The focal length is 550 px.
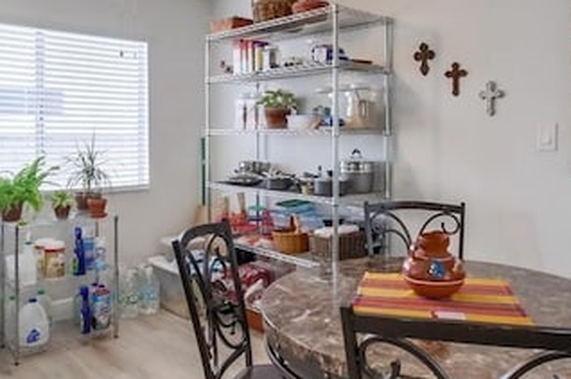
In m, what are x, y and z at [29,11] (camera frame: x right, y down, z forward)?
(-1.71, -1.20, 3.62)

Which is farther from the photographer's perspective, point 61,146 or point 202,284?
point 61,146

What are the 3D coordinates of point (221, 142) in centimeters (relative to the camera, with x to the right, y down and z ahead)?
(-53, -40, 456)

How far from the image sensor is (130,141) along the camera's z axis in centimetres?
426

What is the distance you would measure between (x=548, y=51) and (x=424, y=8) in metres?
0.76

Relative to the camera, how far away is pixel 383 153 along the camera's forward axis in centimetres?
326

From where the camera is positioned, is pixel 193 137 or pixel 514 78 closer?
pixel 514 78

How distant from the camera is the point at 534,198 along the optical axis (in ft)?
8.44

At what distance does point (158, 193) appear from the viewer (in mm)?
4405

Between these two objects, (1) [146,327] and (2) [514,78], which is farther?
(1) [146,327]

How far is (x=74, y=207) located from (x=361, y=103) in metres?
2.04

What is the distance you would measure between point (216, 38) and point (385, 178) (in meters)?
1.47

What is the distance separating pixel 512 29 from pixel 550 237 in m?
1.00

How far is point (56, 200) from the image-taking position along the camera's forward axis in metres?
3.52

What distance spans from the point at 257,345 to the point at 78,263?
1295 millimetres

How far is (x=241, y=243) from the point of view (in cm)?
355

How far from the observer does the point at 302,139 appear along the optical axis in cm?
381

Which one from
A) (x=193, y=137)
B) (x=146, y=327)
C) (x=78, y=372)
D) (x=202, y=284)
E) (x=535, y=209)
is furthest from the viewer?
(x=193, y=137)

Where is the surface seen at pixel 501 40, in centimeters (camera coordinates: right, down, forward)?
(107, -74, 262)

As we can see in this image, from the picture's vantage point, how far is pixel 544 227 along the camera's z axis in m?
2.54

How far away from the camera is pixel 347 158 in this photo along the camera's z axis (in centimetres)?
334

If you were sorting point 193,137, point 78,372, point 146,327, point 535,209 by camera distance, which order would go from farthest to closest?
point 193,137 > point 146,327 > point 78,372 > point 535,209

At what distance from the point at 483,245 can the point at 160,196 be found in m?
2.59
